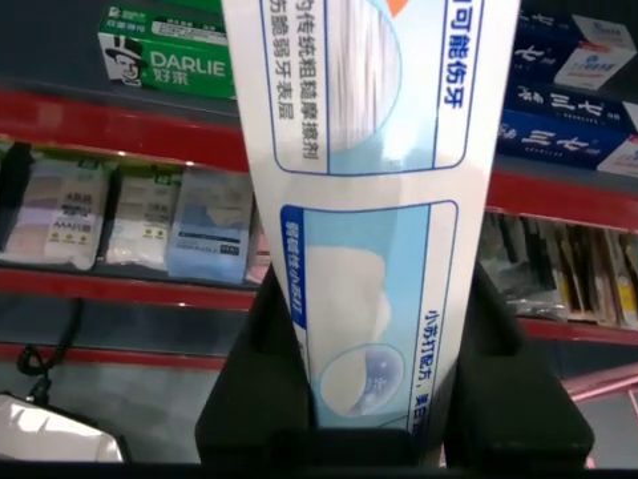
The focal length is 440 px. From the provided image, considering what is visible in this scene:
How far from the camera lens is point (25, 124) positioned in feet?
1.119

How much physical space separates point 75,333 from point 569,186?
1043mm

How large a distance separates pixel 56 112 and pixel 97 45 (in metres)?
0.069

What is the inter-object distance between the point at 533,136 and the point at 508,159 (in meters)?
0.031

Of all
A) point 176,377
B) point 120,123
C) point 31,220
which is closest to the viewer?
point 120,123

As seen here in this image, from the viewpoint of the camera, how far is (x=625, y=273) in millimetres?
887

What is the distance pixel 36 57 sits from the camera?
0.344 m

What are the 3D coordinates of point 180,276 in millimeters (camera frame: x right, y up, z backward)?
(-225, -61, -708)

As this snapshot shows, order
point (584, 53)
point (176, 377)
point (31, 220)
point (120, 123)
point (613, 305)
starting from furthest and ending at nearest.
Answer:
point (176, 377) → point (613, 305) → point (31, 220) → point (584, 53) → point (120, 123)

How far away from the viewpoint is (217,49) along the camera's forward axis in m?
0.324

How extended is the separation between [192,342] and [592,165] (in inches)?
36.19

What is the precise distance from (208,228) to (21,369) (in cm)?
61.3

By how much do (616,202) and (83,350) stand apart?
3.503 feet

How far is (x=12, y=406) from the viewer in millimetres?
853

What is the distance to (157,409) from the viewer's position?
1.049 metres

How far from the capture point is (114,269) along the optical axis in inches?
27.53

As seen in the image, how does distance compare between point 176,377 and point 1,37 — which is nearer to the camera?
point 1,37

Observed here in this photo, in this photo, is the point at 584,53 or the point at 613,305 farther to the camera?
the point at 613,305

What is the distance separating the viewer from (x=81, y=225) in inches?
27.39

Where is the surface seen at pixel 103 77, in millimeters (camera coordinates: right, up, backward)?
(-171, 128, -348)

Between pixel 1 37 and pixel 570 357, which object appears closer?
pixel 1 37

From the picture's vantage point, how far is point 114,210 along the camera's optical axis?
0.730m

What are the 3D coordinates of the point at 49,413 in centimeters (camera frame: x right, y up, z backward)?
(-53.0, -34.3, -86.4)
